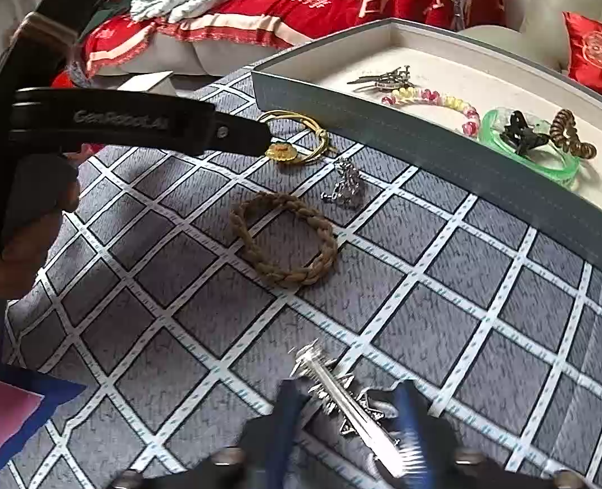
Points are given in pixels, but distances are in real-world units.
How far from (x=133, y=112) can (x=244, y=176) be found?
0.353 feet

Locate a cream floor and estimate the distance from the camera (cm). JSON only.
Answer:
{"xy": [435, 71], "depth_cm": 29.1}

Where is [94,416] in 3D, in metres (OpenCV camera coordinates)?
(-0.099, 0.073, 0.125)

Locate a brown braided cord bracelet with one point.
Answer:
(285, 239)

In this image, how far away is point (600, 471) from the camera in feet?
0.259

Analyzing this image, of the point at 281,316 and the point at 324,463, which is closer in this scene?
the point at 324,463

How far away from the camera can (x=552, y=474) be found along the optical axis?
86 mm

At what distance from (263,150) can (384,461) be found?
0.497 ft

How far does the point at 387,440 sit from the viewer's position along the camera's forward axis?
0.346 ft

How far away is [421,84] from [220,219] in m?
0.211

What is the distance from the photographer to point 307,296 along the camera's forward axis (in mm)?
151

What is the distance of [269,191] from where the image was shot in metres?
0.198

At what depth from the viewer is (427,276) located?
151mm

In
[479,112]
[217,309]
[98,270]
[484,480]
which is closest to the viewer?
[484,480]

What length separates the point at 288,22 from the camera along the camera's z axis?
3.097 feet

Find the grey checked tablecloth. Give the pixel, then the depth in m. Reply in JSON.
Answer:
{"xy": [468, 315], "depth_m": 0.136}

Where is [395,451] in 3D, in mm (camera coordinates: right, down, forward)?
(33, 72, 103)

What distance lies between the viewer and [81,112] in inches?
3.77

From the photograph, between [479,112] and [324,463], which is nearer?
[324,463]

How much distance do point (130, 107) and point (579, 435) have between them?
21.6 cm
